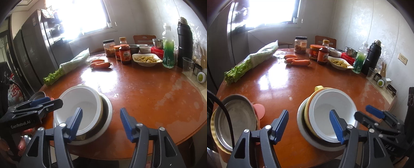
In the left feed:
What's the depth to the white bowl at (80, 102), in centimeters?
18.9
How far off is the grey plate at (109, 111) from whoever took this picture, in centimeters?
14.3
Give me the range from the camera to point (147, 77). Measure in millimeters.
283
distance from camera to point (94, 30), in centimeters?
119.3
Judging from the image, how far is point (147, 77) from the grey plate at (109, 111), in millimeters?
236
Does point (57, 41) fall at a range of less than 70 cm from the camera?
Nope
